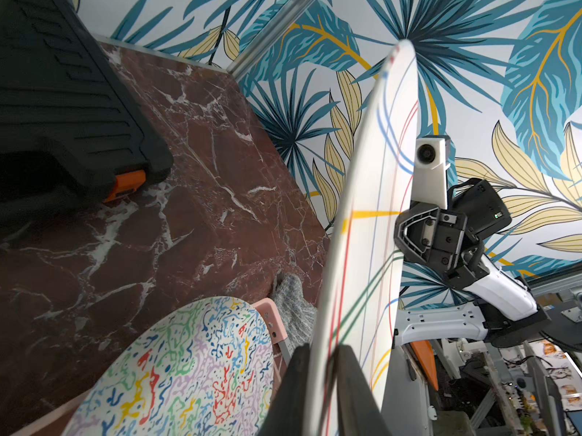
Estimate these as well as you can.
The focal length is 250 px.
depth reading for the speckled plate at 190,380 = 25.8 cm.
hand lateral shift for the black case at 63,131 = Left by 26.3 cm.
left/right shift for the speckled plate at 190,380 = Left by 13.9 cm.
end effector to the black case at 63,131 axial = 19.7 cm.
